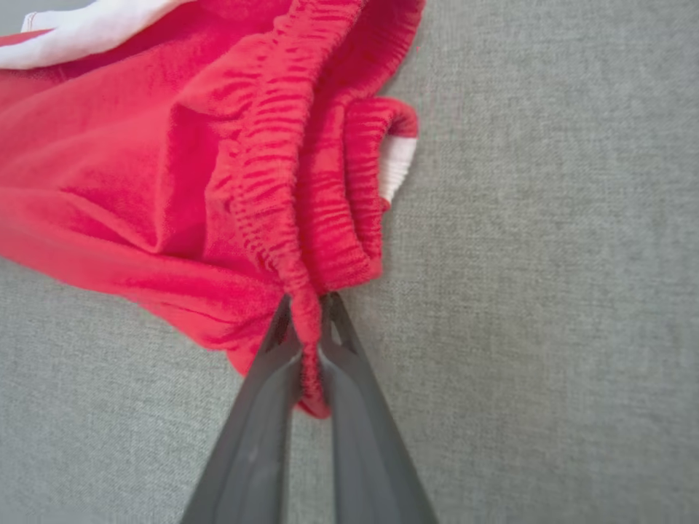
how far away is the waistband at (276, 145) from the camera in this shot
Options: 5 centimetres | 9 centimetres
9 centimetres
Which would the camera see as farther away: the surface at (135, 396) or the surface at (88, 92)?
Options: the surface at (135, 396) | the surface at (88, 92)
the surface at (88, 92)
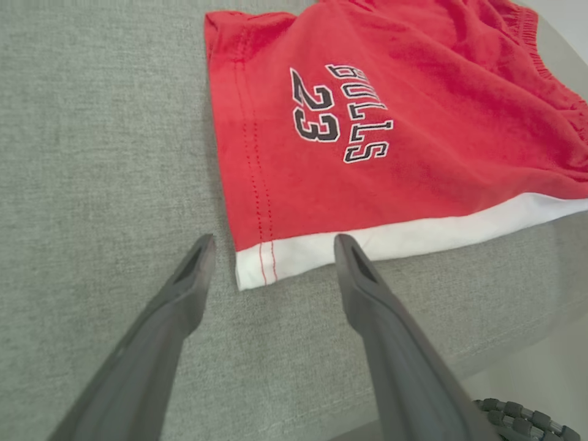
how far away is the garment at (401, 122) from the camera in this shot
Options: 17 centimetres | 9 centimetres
17 centimetres
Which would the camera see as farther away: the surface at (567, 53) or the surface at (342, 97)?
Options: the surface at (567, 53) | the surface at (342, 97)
the surface at (567, 53)
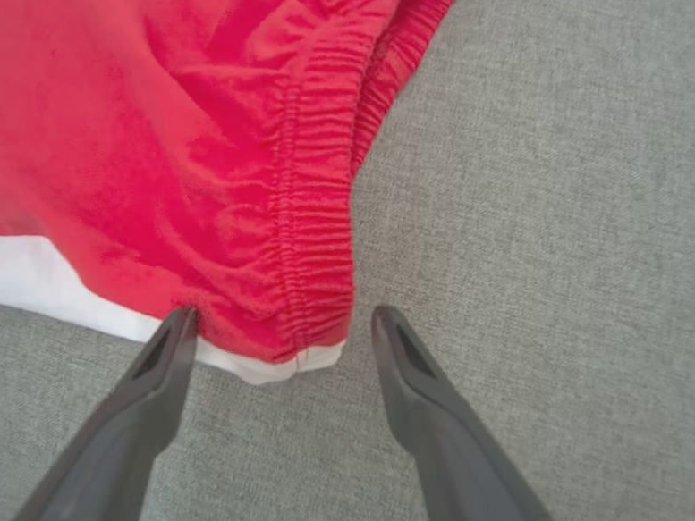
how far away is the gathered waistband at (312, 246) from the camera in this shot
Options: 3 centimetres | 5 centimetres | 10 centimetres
10 centimetres
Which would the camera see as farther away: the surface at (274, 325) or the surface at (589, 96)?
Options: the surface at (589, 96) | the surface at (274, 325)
the surface at (589, 96)
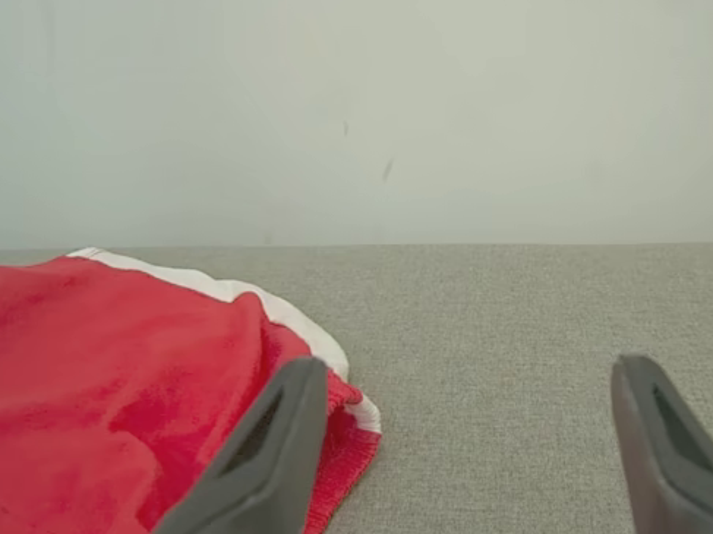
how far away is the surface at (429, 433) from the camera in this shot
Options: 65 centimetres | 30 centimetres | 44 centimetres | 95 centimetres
30 centimetres
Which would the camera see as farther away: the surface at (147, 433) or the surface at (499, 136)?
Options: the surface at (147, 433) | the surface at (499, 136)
the surface at (499, 136)
